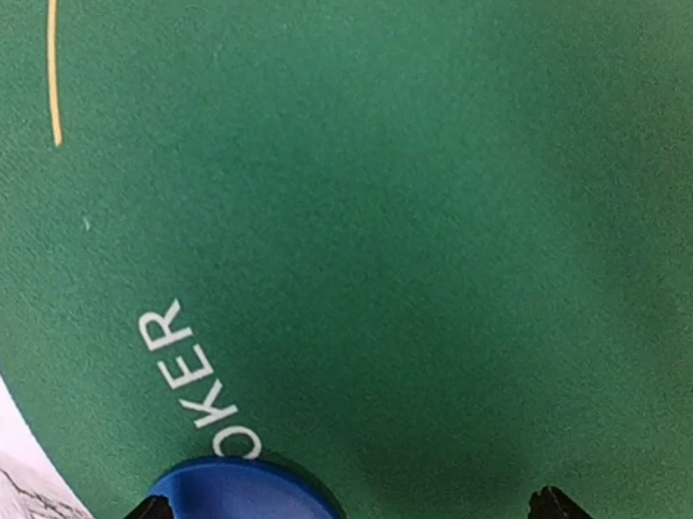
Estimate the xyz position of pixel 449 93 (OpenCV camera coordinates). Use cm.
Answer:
(1.8, -2.9, 8.4)

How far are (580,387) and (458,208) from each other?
4.5 centimetres

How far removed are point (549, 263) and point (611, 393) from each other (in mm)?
33

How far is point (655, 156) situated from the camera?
0.276 feet

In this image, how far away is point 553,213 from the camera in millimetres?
87

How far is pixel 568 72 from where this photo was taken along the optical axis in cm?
8.2

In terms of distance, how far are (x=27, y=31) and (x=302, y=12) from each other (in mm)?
58

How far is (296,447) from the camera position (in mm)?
98

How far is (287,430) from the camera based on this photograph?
0.10 meters

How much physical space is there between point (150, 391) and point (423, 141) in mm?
72

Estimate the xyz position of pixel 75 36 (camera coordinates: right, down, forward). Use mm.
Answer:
(-53, -44, 83)

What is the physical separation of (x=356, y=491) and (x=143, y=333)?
0.180 feet

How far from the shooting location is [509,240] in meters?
0.09

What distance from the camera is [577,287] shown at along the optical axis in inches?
3.53

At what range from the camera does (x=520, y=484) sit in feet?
0.32

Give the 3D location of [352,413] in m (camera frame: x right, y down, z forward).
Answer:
(0.001, 0.030, 0.096)

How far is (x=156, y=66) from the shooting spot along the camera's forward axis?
0.276 feet
